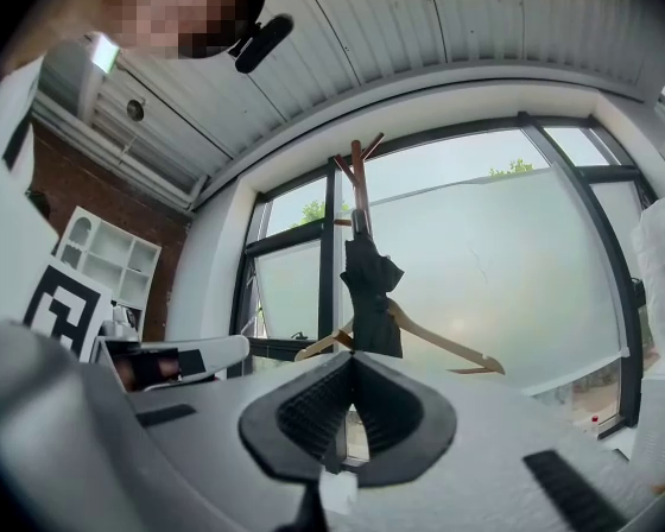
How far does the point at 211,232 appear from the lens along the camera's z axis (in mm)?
1574

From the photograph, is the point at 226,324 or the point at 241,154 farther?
the point at 241,154

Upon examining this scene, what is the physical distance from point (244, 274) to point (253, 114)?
1468mm

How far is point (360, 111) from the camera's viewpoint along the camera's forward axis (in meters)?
1.089

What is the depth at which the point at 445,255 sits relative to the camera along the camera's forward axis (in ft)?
2.743

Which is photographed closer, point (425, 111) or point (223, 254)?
point (425, 111)

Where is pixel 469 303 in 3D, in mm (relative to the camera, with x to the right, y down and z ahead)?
(653, 183, 708)

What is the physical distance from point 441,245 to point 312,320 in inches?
36.32

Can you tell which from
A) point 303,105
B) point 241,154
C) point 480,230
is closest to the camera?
point 480,230

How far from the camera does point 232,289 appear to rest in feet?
4.753

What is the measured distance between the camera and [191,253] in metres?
1.727

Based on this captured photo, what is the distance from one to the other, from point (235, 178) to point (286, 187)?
634 mm

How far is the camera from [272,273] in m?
1.514

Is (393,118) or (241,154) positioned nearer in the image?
(393,118)

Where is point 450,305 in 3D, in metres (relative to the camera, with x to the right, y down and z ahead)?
(0.572, 0.197, 0.753)

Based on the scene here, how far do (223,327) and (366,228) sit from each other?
1.460 meters

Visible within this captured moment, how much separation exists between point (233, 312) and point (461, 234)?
1.726 m

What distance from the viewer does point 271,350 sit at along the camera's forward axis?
1107 mm

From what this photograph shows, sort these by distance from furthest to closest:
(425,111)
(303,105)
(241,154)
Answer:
(241,154)
(303,105)
(425,111)

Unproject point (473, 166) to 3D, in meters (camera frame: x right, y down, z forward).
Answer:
(0.935, -0.680, 0.905)

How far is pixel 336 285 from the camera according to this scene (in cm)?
104.8

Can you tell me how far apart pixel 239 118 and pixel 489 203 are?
2131 mm

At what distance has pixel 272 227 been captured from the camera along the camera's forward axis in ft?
5.737
